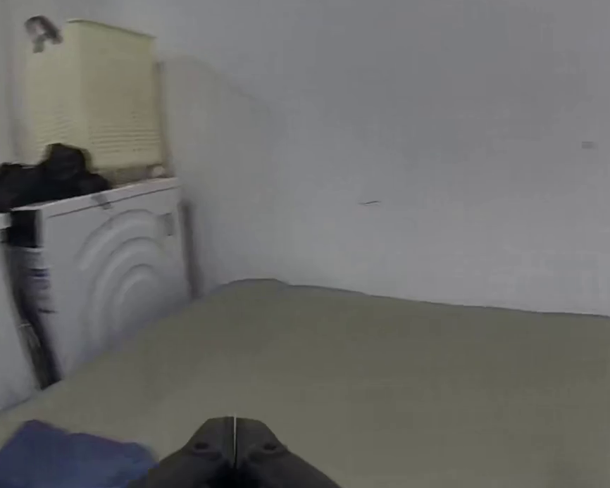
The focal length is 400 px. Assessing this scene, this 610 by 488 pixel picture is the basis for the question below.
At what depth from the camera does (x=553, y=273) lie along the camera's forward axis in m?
1.036

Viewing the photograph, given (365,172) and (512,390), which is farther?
(365,172)

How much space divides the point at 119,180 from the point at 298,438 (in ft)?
2.943

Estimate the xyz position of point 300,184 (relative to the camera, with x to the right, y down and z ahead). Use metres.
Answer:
(-0.012, -0.185, 1.231)

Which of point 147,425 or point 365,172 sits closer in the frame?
point 147,425

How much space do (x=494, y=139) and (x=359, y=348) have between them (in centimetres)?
67.7

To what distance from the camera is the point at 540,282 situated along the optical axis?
105.2 cm

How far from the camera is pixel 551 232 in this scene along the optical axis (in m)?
1.019

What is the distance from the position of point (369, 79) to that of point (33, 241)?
97.7 cm

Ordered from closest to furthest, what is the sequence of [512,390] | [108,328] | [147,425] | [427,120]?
[147,425]
[512,390]
[108,328]
[427,120]

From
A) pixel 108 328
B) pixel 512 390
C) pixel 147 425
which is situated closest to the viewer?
pixel 147 425

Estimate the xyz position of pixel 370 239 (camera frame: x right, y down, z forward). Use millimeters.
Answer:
(199, -15, 1197)

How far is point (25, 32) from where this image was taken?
89.0cm

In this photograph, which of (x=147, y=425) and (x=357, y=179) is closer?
(x=147, y=425)

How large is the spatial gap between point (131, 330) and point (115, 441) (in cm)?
54.6

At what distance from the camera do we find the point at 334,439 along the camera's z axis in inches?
21.83

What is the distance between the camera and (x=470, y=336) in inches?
34.94

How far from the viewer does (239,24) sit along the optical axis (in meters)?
1.166

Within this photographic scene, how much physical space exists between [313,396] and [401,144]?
751 millimetres

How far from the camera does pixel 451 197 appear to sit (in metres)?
1.095

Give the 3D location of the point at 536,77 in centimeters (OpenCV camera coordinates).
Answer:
(65.5, -45.6, 94.4)

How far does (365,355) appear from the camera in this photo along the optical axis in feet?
2.689

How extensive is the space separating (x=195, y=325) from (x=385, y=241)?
1.972 feet
